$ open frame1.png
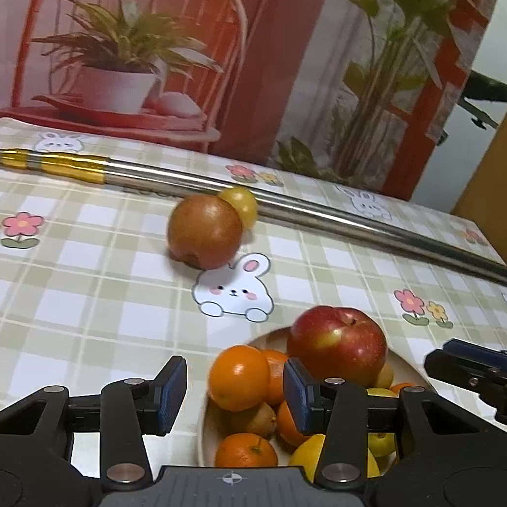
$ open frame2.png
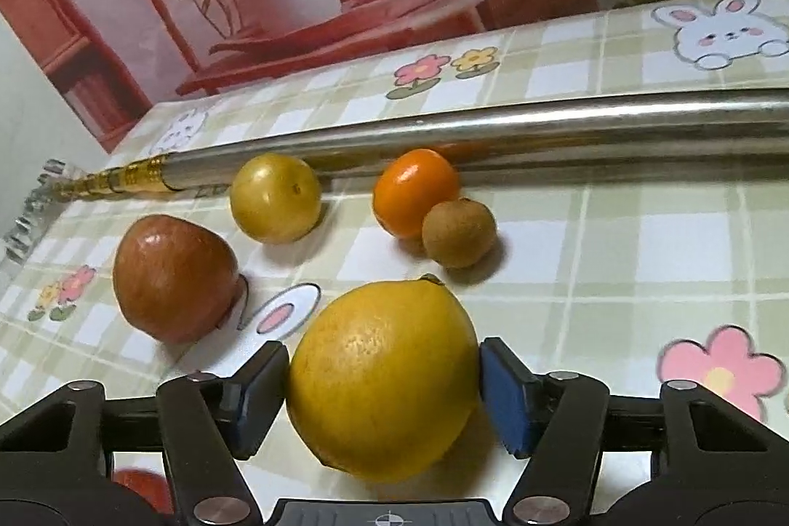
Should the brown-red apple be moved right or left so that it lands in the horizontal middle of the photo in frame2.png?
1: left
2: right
2
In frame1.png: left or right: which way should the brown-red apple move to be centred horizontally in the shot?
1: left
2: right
1
